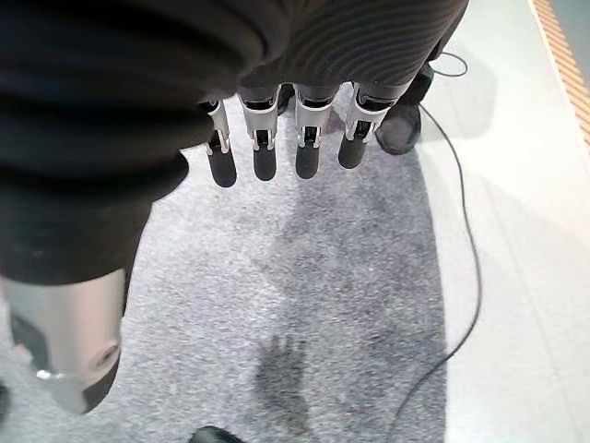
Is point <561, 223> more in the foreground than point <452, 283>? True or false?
false

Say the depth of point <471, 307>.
0.593 m.

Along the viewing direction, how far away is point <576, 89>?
About 1.024 m.

